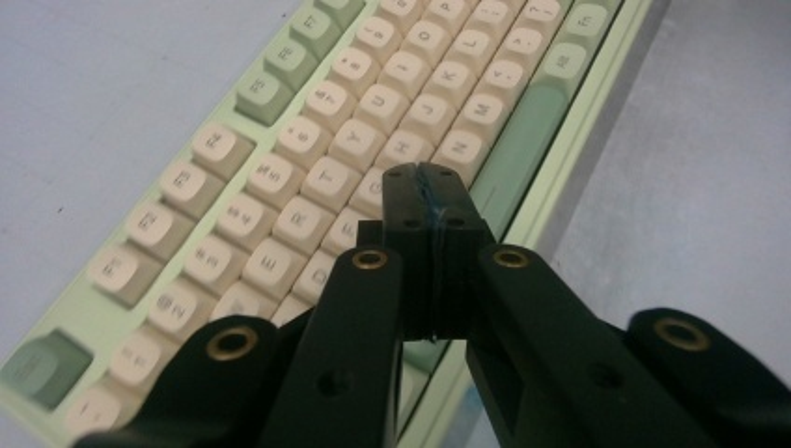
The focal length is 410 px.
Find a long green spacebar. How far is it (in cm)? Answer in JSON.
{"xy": [528, 133], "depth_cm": 15.1}
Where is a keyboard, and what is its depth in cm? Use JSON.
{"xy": [463, 84], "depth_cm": 16.1}
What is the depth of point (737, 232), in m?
0.155
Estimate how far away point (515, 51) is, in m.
0.164
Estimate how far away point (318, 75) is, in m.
0.172
